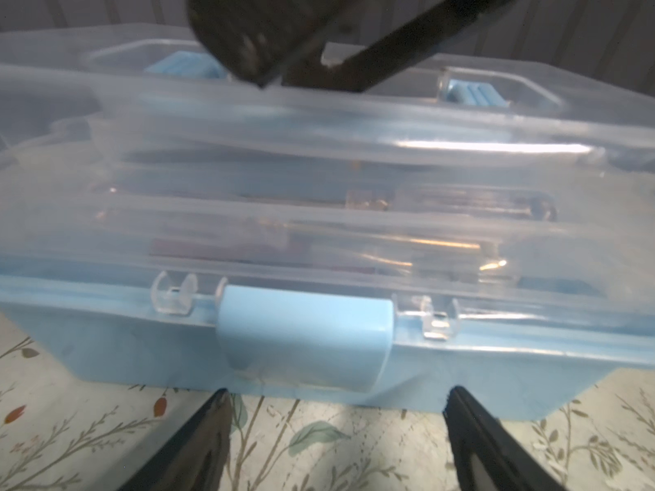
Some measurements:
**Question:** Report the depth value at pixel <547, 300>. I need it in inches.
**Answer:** 3.3

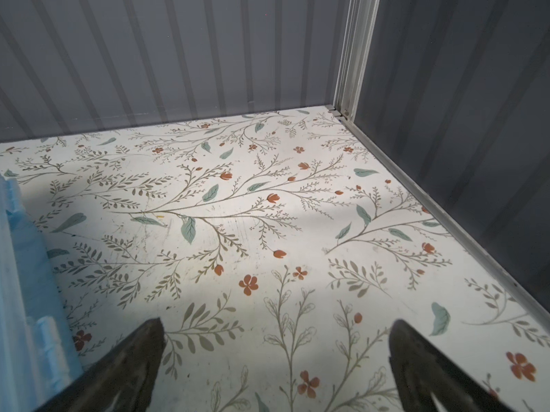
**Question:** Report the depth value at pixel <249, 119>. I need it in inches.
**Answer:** 16.4

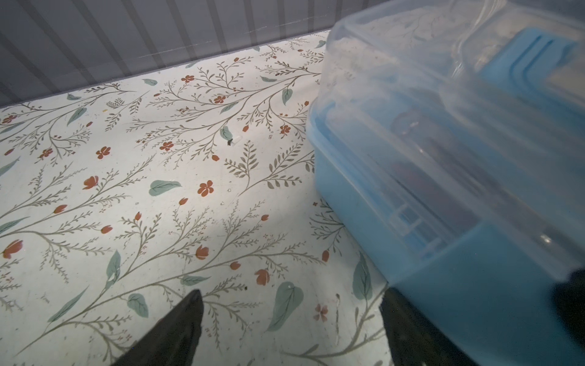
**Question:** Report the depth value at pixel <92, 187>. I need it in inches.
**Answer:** 8.4

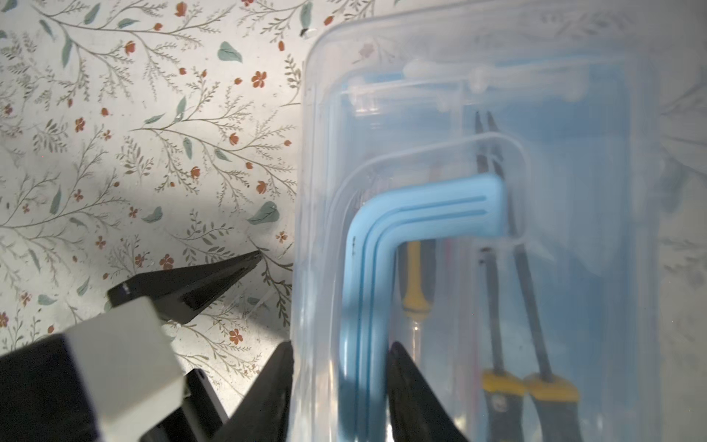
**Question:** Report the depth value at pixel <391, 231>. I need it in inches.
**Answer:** 3.5

